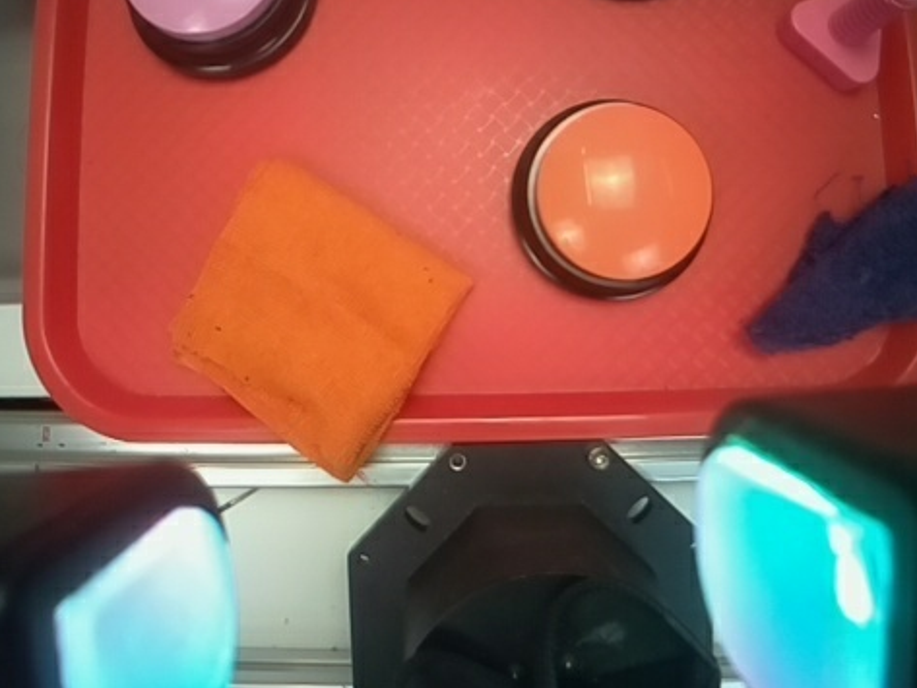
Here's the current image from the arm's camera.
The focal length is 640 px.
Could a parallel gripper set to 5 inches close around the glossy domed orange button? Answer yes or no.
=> Yes
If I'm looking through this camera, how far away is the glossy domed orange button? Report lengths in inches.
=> 10.0
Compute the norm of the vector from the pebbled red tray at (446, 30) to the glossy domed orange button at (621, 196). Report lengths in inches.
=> 4.5
